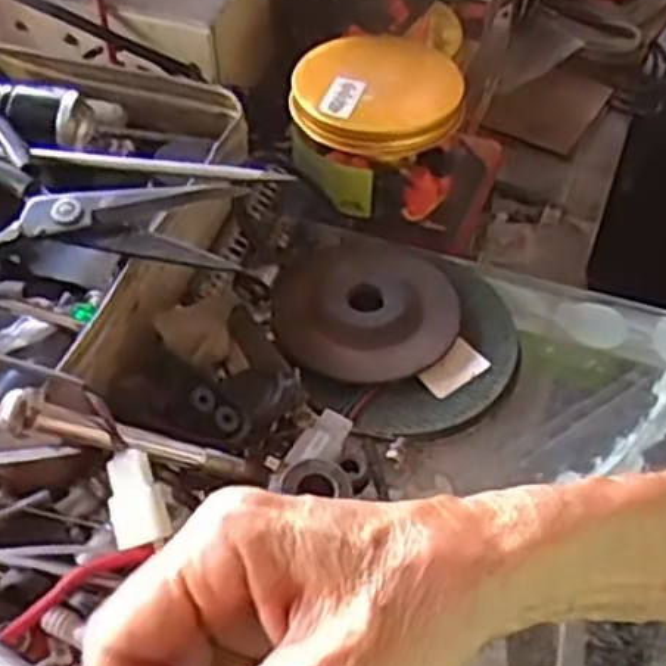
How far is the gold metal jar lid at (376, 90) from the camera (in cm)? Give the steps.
Edge pixels: (287, 99), (465, 99)
Physical size ~ 8.6 cm
Apparent size = 465 - 287 = 178 px
Focal length ~ 930 px
Depth = focal length * physical size / apparent size = 930 * 8.6 / 178 = 44.9 cm
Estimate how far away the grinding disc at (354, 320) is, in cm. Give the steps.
Edge pixels: (271, 311), (461, 311)
Physical size ~ 8.5 cm
Apparent size = 461 - 271 = 190 px
Depth = focal length * physical size / apparent size = 930 * 8.5 / 190 = 41.6 cm
